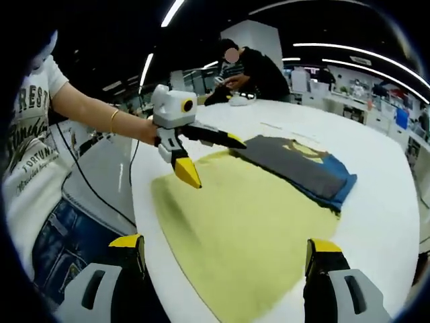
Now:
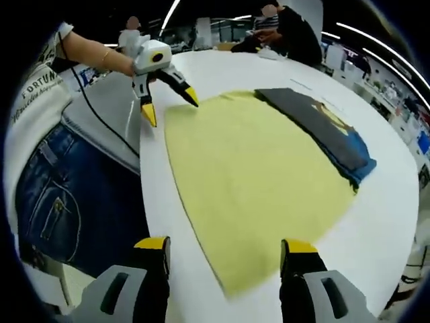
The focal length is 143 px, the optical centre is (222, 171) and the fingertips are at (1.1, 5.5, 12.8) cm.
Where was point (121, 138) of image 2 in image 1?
[116, 210]
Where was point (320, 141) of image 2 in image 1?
[295, 182]
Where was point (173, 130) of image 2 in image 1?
[160, 201]
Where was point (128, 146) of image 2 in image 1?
[124, 217]
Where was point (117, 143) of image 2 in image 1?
[113, 216]
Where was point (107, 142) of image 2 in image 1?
[105, 215]
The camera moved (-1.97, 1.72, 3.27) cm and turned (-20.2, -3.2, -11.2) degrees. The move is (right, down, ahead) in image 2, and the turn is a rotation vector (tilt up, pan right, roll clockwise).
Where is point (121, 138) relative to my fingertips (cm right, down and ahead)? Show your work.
Match in image 1: (116, 210)
Lens distortion: too large to triangulate
Estimated depth ≈ 21.9 cm
Right of the camera ≈ -19.4 cm
Down from the camera ≈ -6.4 cm
From the fingertips = (right, down, depth) - fingertips = (-19.4, -6.4, 21.9) - (1.1, 5.5, 12.8) = (-20.5, -11.9, 9.1) cm
Between the fingers? no
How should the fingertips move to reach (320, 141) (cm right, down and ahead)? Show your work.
Match in image 1: (295, 182)
Lens distortion: too large to triangulate
Estimated depth ≈ 21.9 cm
Right of the camera ≈ 18.4 cm
Down from the camera ≈ -5.6 cm
From the fingertips = (right, down, depth) - fingertips = (18.4, -5.6, 21.9) - (1.1, 5.5, 12.8) = (17.3, -11.1, 9.1) cm
Between the fingers? no
